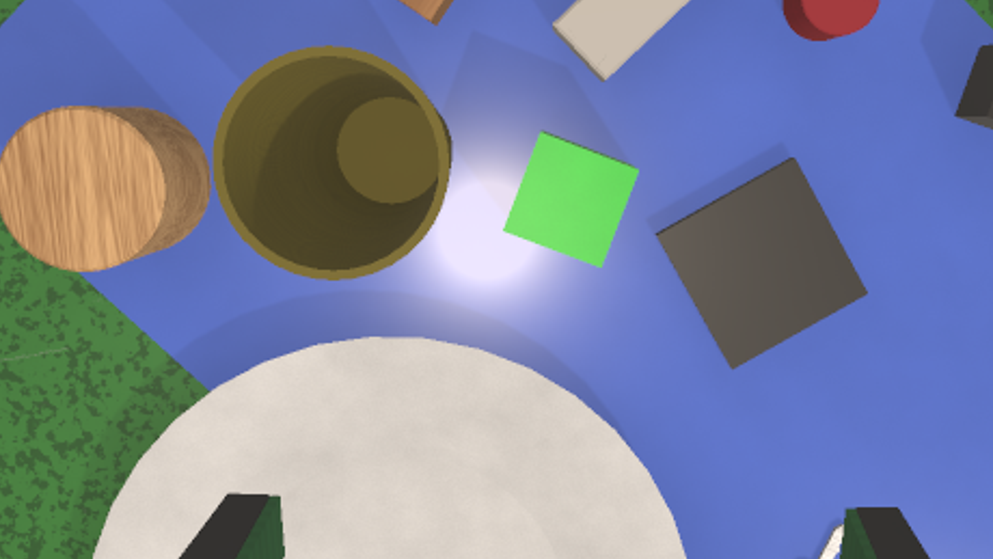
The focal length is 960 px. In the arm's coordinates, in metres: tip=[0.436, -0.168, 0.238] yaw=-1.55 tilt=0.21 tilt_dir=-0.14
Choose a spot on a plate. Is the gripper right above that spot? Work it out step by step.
Plate: pixel (417, 544)
Where the gripper would land: (558, 254)
Offset right in the image: about -0.057 m
Offset up in the image: about -0.122 m
Image right, in the arm's axes = (cos(yaw), sin(yaw)) = (cos(-1.55), sin(-1.55)) = (0.021, -1.000)
Image up, in the arm's axes = (-sin(yaw), cos(yaw)) = (1.000, 0.021)
Move = offset right * image right + offset up * image up = -0.057 * (0.021, -1.000) + (-0.122) * (1.000, 0.021) = (-0.123, 0.054) m
Target = tip + move = (0.436, -0.168) + (-0.123, 0.054) = (0.313, -0.114) m
Length of the move = sqrt((-0.123)^2 + 0.054^2) = 0.134 m
Lined up (within 0.02 m)? 0.134 >= 0.02, so no
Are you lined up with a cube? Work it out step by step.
Cube: pixel (570, 199)
Where the gripper would land: (558, 254)
Offset right in the image: about 0.004 m
Offset up in the image: about 0.027 m
Image right, in the arm's axes = (cos(yaw), sin(yaw)) = (cos(-1.55), sin(-1.55)) = (0.021, -1.000)
Image up, in the arm's axes = (-sin(yaw), cos(yaw)) = (1.000, 0.021)
Move = offset right * image right + offset up * image up = 0.004 * (0.021, -1.000) + 0.027 * (1.000, 0.021) = (0.027, -0.003) m
Target = tip + move = (0.436, -0.168) + (0.027, -0.003) = (0.463, -0.171) m
Length of the move = sqrt(0.027^2 + (-0.003)^2) = 0.027 m
Lined up (within 0.02 m)? 0.027 >= 0.02, so no
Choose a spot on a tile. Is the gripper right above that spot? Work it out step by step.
Tile: pixel (763, 262)
Where the gripper would land: (558, 254)
Offset right in the image: about 0.083 m
Offset up in the image: about 0.000 m
Image right, in the arm's axes = (cos(yaw), sin(yaw)) = (cos(-1.55), sin(-1.55)) = (0.021, -1.000)
Image up, in the arm's axes = (-sin(yaw), cos(yaw)) = (1.000, 0.021)
Move = offset right * image right + offset up * image up = 0.083 * (0.021, -1.000) + 0.000 * (1.000, 0.021) = (0.002, -0.083) m
Target = tip + move = (0.436, -0.168) + (0.002, -0.083) = (0.438, -0.251) m
Length of the move = sqrt(0.002^2 + (-0.083)^2) = 0.083 m
Lined up (within 0.02 m)? 0.083 >= 0.02, so no
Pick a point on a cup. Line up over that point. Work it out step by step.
Cup: pixel (331, 162)
Where the gripper would land: (558, 254)
Offset right in the image: about -0.090 m
Offset up in the image: about 0.037 m
Image right, in the arm's axes = (cos(yaw), sin(yaw)) = (cos(-1.55), sin(-1.55)) = (0.021, -1.000)
Image up, in the arm's axes = (-sin(yaw), cos(yaw)) = (1.000, 0.021)
Move = offset right * image right + offset up * image up = -0.090 * (0.021, -1.000) + 0.037 * (1.000, 0.021) = (0.035, 0.091) m
Target = tip + move = (0.436, -0.168) + (0.035, 0.091) = (0.471, -0.077) m
Length of the move = sqrt(0.035^2 + 0.091^2) = 0.097 m
Lined up already (within 0.02 m)? 0.097 >= 0.02, so no
